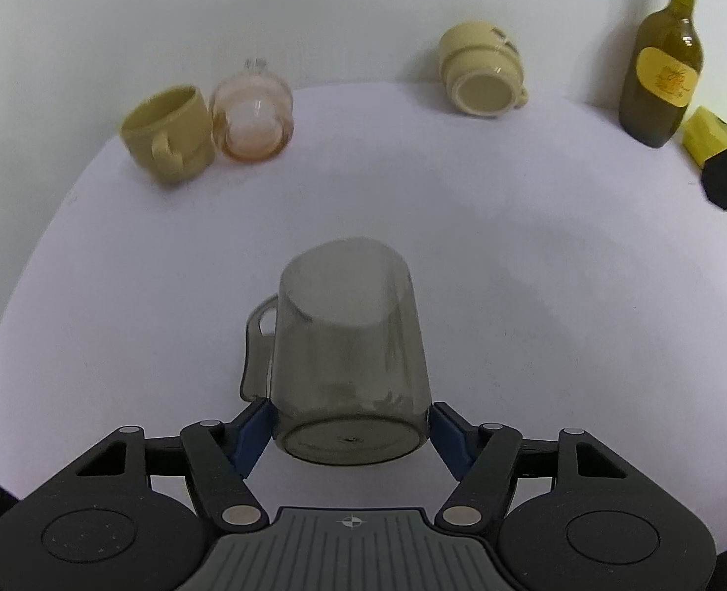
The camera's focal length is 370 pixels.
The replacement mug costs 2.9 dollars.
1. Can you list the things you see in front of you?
I can see a grey mug, two yellowish mugs, a clear pinkish glass object, a dark bottle with a yellow-orange label, part of a yellow object, part of a black object and a white table.
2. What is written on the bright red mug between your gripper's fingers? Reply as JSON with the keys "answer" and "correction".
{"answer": null, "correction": "The mug between my gripper's fingers is grey, not bright red, and no writing can be seen on it."}
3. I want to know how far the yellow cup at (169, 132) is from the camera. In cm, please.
Around 26.6 centimetres
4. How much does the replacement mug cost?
The replacement mug costs 2.9 dollars.
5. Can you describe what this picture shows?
A black gripper with blue-grey fingertips is at a grey mug over a white table, with mugs, a glass object and a bottle towards the back.
